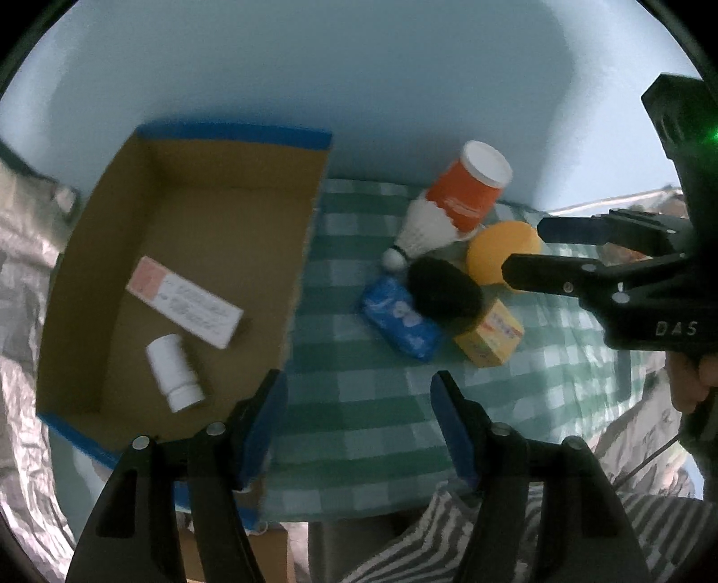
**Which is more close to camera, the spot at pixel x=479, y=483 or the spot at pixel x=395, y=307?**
The spot at pixel x=479, y=483

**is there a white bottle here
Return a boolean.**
True

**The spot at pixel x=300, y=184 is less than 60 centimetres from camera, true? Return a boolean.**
True

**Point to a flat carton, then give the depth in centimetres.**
x=184, y=309, 21.9 centimetres

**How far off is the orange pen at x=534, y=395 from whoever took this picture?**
This photo doesn't show any orange pen.

